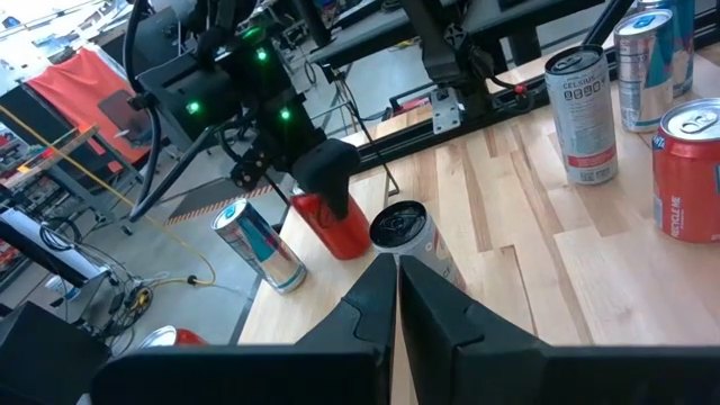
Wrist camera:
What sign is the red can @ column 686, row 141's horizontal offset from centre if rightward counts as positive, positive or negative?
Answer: Positive
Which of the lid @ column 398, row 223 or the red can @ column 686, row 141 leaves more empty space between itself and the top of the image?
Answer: The lid
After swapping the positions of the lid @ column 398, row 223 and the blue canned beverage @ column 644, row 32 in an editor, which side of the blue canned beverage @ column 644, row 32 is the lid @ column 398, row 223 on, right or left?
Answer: Right
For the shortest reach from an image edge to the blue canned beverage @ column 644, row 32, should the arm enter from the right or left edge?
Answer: Right
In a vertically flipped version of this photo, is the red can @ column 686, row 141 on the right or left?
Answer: Right
